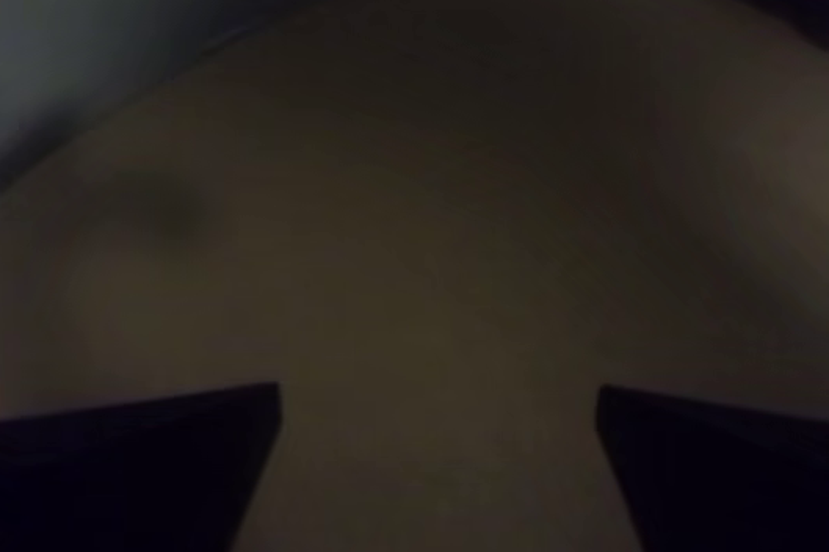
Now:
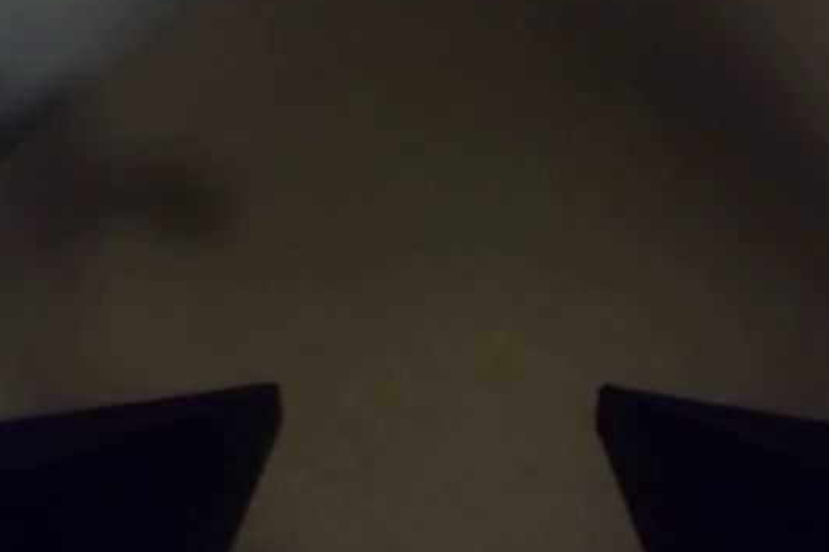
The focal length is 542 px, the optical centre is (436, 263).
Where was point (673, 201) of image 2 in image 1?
[671, 278]
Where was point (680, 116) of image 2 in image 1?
[682, 197]
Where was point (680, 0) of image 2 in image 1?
[687, 83]
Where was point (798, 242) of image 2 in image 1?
[786, 319]
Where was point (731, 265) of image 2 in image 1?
[722, 340]
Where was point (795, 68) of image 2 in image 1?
[791, 152]
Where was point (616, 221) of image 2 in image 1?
[618, 296]
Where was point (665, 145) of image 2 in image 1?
[666, 224]
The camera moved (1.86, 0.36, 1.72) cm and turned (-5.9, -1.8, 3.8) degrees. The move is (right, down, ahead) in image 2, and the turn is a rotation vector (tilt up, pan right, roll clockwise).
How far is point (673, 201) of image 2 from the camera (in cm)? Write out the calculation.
In image 1: (671, 278)
Lens distortion: too large to triangulate
Estimated depth: about 31.4 cm
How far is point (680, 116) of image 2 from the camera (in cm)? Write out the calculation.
In image 1: (682, 197)
Lens distortion: too large to triangulate
Estimated depth: about 34.0 cm
